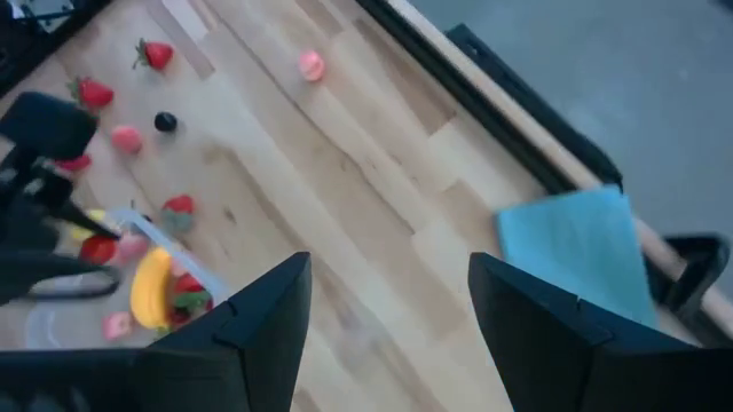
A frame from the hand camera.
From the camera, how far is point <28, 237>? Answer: 20.8 centimeters
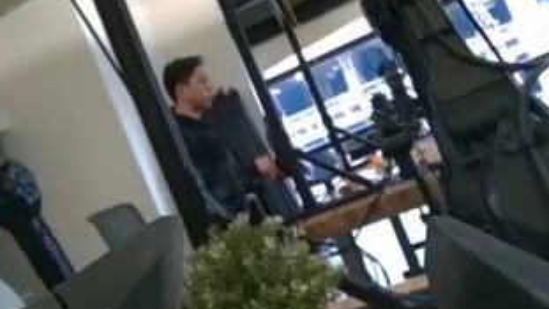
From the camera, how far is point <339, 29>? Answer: 440.6 centimeters
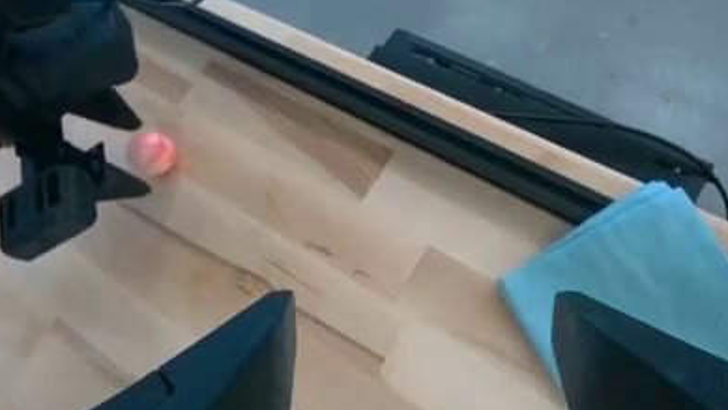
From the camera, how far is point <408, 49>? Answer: 85.7 centimeters
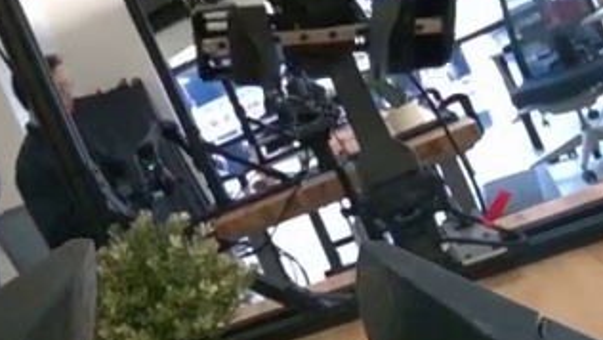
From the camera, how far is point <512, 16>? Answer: 388.4 centimeters
